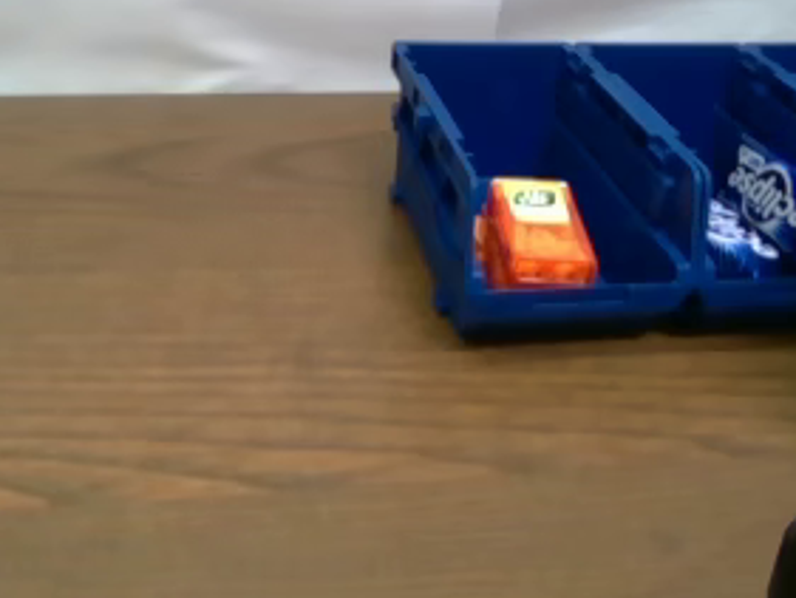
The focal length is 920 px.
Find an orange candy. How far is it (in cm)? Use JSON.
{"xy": [533, 245], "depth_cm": 38.9}
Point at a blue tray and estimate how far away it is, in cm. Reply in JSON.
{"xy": [616, 117], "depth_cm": 42.8}
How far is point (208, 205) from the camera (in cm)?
50.0
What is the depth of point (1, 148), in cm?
54.5
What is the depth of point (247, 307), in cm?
42.2
